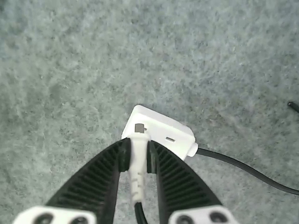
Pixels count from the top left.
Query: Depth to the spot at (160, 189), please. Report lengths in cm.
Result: 9.2
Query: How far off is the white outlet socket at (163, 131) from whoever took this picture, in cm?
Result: 15.0
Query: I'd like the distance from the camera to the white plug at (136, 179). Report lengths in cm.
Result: 11.9
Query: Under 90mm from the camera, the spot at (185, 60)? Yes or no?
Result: no
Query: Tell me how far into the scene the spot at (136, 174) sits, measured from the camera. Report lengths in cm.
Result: 12.0
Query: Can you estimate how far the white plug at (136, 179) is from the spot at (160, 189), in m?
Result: 0.030
